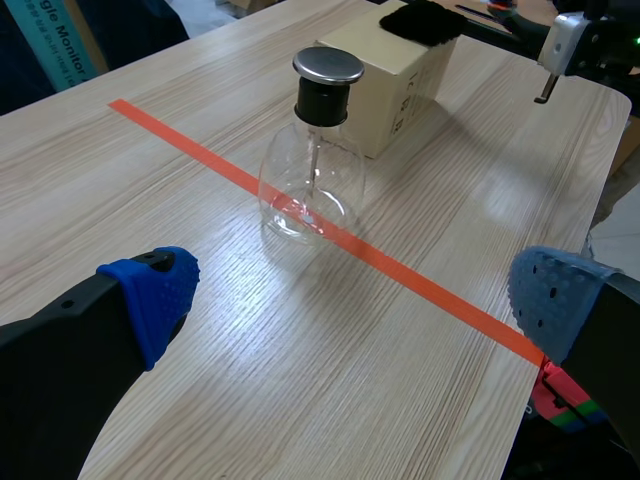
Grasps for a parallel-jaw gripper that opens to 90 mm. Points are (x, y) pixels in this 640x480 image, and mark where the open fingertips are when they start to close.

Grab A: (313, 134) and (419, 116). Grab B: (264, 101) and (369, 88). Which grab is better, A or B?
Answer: B

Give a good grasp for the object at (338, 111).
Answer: [[288, 76], [352, 134]]

